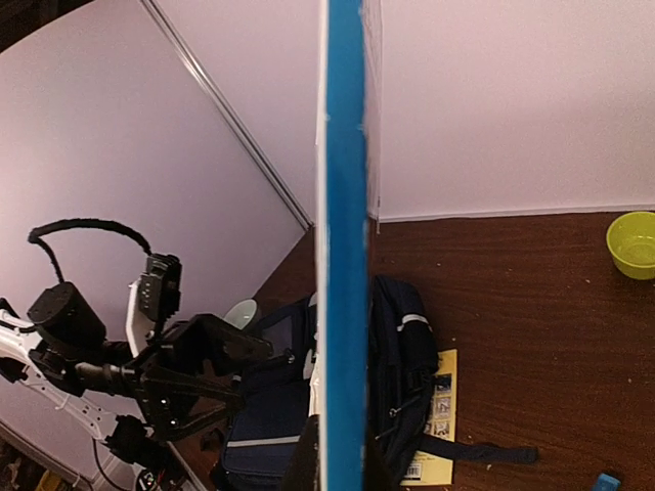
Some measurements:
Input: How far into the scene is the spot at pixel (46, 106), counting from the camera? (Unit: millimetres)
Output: It's roughly 571 mm from the lens.
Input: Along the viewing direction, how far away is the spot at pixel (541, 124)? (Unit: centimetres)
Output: Looks like 48.9 cm.
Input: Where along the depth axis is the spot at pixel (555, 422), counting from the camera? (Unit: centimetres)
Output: The depth is 30.6 cm.
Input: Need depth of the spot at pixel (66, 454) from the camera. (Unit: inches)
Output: It's 22.3 in away.
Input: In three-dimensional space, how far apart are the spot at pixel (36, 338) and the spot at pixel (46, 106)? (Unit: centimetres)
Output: It comes to 62.1 cm.
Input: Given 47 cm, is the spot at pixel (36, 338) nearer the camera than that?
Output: yes
